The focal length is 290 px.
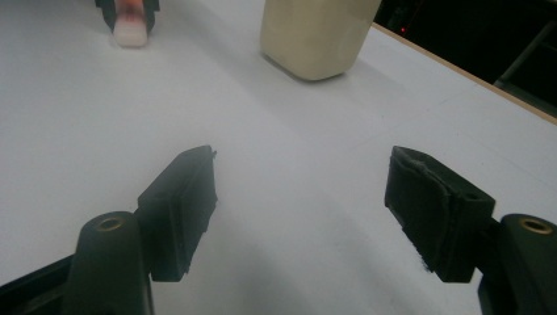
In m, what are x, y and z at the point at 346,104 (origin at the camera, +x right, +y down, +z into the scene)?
(0.061, -0.047, 0.254)

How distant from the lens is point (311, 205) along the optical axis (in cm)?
16.2

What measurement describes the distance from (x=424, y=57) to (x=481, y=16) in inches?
50.94

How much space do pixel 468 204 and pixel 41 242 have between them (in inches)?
6.02

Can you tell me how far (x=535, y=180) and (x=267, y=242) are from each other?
24.0cm

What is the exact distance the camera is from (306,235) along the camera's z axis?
14.7 cm

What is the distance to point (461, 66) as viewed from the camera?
144.8 centimetres

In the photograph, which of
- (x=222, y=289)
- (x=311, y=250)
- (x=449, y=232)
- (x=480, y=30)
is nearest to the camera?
(x=449, y=232)

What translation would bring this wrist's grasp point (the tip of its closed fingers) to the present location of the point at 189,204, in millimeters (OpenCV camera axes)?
(-32, 6, -36)

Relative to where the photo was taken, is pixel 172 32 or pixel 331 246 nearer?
pixel 331 246

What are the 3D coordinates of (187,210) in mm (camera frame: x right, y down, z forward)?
(-24, 14, 75)

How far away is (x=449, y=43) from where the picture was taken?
1497 millimetres

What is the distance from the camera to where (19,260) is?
0.110 metres

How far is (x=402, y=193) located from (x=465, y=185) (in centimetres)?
2.0

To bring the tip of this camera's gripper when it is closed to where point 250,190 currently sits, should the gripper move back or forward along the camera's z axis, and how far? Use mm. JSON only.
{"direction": "forward", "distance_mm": 48}

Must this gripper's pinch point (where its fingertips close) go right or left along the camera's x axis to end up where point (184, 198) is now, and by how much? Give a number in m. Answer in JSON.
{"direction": "left", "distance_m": 0.033}

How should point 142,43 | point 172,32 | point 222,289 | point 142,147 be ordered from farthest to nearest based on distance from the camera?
point 172,32
point 142,43
point 142,147
point 222,289

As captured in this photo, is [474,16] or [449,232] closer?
[449,232]

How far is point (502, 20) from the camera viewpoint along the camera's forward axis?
49.43 inches

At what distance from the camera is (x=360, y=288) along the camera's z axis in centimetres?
13.3

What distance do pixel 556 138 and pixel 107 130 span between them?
1.382 ft

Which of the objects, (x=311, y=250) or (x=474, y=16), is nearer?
(x=311, y=250)

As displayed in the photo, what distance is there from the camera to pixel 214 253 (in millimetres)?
129

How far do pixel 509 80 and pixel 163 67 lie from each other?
1.634 meters

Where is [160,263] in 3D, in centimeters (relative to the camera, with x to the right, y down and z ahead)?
(-2.9, 2.6, 7.1)

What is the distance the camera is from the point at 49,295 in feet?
0.186

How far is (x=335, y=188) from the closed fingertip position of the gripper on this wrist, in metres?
0.070
